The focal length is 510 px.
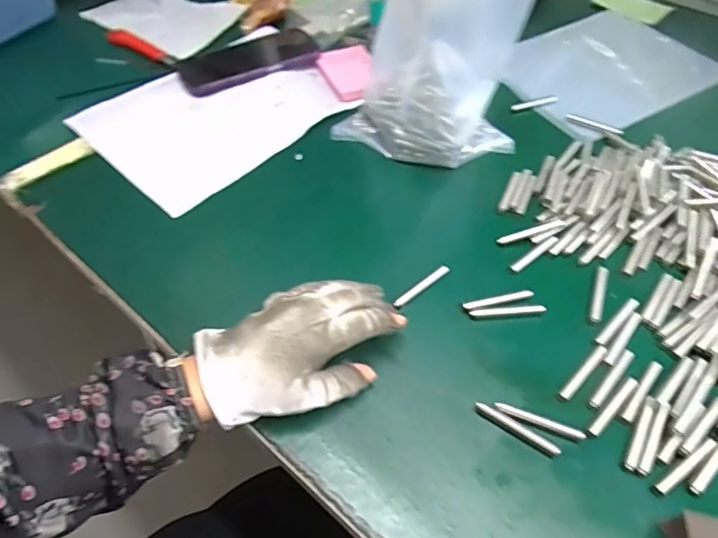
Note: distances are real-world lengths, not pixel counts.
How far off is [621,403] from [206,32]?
25.98 inches

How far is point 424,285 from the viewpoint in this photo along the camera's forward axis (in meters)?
0.427

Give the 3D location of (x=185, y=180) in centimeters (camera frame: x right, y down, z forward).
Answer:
(-23.9, -12.2, 70.5)

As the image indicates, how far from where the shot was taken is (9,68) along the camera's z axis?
26.26 inches

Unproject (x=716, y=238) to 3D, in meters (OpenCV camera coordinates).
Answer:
(0.310, -0.026, 0.443)

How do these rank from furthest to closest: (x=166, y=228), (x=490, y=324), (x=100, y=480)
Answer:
(x=166, y=228) > (x=490, y=324) > (x=100, y=480)

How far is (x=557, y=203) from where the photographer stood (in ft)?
1.582

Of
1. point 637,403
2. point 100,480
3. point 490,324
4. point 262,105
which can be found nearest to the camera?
point 100,480

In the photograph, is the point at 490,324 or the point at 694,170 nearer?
the point at 490,324

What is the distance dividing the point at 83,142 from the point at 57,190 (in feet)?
0.246

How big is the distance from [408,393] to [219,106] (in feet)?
1.450

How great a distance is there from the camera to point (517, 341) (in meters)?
0.397

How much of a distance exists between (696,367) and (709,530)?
0.419ft

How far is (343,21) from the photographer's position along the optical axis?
27.27 inches

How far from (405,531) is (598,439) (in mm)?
145

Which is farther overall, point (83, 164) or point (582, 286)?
point (83, 164)

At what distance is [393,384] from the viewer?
37.2 cm

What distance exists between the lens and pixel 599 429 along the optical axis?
0.349 meters

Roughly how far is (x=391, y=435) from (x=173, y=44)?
0.640 meters

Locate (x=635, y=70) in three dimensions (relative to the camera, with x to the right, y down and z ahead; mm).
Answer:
(357, -257, 660)

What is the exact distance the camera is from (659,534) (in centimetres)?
30.9

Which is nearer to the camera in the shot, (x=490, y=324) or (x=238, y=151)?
(x=490, y=324)

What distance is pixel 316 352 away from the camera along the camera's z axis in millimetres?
341
